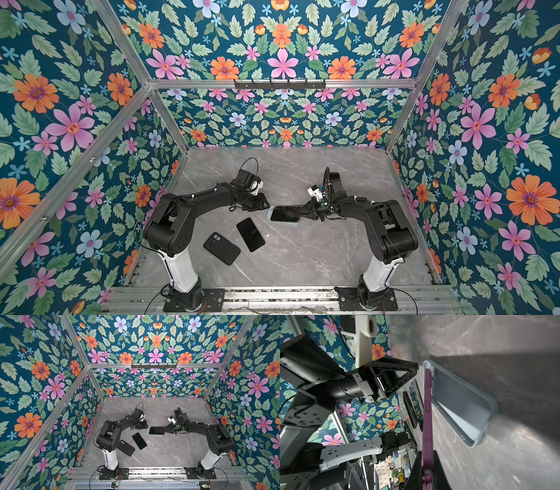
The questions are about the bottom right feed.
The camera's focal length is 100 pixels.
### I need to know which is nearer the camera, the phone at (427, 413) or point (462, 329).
phone at (427, 413)

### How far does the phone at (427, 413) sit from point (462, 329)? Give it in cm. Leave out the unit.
10.6

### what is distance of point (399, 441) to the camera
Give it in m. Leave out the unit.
0.505

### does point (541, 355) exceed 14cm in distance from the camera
no

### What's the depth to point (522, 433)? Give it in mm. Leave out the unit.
87

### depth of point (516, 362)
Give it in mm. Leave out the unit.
81

